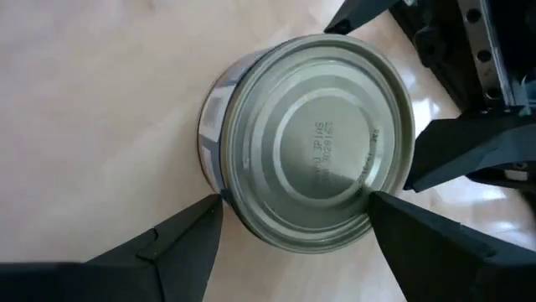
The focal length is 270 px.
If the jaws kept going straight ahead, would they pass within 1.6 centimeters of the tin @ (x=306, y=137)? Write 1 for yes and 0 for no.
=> 0
